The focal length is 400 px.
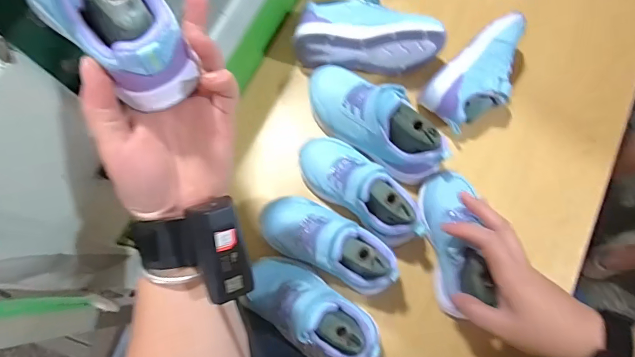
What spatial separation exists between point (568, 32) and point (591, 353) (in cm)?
42.9

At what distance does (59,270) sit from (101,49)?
0.206m

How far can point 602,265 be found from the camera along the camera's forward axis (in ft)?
3.712

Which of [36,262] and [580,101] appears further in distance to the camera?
[580,101]

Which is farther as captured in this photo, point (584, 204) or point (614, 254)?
point (614, 254)

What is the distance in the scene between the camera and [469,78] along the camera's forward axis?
48.1 centimetres

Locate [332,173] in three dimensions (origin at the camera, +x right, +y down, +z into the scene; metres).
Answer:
(0.017, -0.006, 0.455)

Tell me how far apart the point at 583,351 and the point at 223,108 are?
0.354 metres

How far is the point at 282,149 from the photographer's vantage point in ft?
1.725

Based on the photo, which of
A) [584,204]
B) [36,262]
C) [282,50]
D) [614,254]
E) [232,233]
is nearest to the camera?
[232,233]

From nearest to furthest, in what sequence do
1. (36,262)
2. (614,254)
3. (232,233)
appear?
(232,233)
(36,262)
(614,254)

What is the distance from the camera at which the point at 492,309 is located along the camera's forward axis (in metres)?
0.375

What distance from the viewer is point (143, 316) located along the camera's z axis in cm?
29.2

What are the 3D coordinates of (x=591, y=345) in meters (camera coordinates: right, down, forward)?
(0.229, 0.140, 0.332)

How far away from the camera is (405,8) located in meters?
0.591

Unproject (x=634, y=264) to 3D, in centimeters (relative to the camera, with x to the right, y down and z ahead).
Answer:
(83.9, 22.7, 105.5)

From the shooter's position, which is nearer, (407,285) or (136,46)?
(136,46)

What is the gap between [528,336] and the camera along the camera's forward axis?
0.356 metres

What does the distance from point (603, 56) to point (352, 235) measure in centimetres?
43.8

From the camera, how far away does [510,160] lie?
0.508m

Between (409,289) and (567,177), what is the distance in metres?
0.247

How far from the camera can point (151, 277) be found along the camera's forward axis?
0.945 feet

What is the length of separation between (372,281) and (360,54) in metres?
0.284
